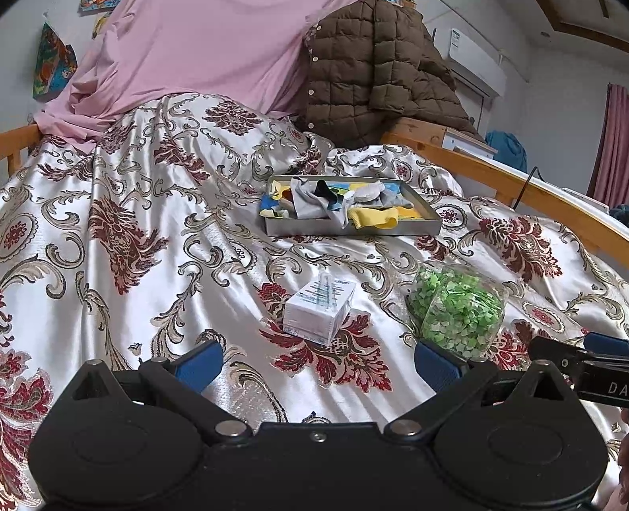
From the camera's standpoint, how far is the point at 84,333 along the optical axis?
16.5 cm

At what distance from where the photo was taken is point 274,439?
0.185 feet

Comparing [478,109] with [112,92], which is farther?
[478,109]

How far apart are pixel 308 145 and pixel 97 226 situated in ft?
2.291

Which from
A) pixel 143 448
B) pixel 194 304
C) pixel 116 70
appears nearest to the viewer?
pixel 143 448

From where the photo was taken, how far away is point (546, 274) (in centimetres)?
42.3

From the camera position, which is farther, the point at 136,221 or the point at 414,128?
the point at 414,128

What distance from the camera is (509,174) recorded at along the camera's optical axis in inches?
23.69

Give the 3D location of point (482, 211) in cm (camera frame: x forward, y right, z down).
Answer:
(56.4, 35.8, -9.9)

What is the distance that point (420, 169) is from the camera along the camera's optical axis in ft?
2.534

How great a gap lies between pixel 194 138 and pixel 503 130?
2.789 m

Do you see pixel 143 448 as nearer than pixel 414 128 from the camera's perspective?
Yes

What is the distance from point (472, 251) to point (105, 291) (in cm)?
59.4

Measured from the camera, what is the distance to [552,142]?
6.763 feet

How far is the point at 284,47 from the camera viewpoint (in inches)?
40.67

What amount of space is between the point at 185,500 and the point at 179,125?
0.786m

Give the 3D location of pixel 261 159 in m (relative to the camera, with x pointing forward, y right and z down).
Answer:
(0.711, -0.132, -0.238)

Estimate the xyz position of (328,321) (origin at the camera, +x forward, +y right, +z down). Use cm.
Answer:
(28.8, 1.4, 6.5)

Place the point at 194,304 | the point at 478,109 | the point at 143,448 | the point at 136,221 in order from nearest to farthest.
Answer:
the point at 143,448, the point at 194,304, the point at 136,221, the point at 478,109

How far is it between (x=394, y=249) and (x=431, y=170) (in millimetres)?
394

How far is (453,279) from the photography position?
0.346m

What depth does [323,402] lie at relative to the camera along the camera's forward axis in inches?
8.17

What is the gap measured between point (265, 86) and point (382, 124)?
20.56 inches
